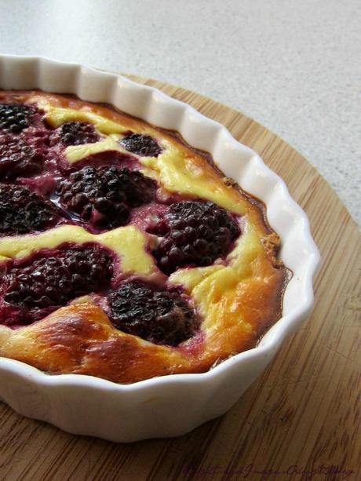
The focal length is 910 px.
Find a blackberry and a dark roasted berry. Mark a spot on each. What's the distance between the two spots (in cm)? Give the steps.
Blackberry: at (57, 278), depth ≈ 22.4 cm
Dark roasted berry: at (105, 194), depth ≈ 24.4 cm
Gap in the image plane ≈ 2.4 cm
Depth gap = 24.4 - 22.4 = 2.0 cm
Total distance = √(gap in the image plane² + depth gap²) = √(2.4² + 2.0²) = 3.1 cm
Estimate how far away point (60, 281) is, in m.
0.224
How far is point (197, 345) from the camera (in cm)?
22.1
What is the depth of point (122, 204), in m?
0.244
